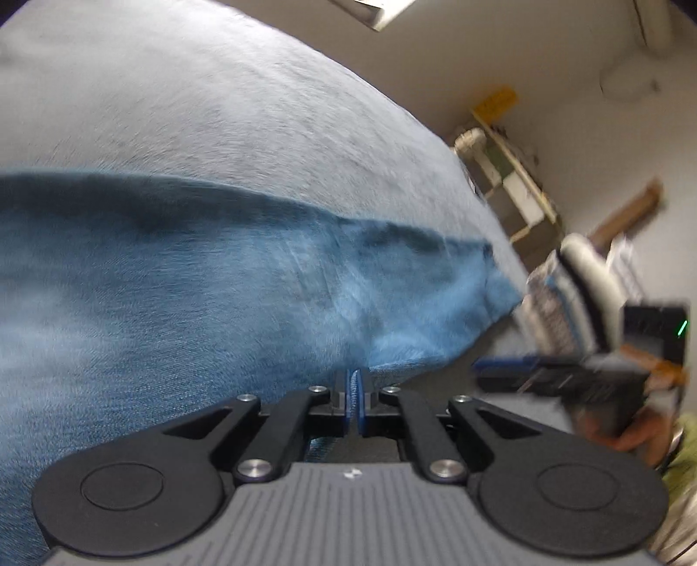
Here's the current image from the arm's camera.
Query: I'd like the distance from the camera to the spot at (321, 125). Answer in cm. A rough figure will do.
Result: 39
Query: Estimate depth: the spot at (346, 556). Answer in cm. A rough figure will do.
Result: 4
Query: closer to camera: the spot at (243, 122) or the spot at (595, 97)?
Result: spot at (243, 122)
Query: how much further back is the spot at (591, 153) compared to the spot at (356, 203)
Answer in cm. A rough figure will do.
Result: 109
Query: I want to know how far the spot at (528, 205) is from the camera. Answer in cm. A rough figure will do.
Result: 133
